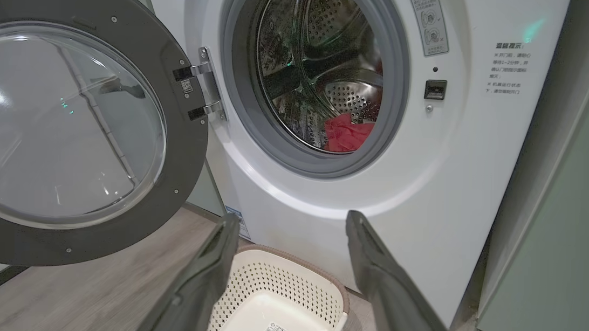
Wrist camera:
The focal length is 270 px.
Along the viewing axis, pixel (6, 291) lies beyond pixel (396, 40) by forty-eight centimetres.
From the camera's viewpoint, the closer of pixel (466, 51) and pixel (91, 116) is pixel (466, 51).
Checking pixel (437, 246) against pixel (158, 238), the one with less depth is pixel (437, 246).
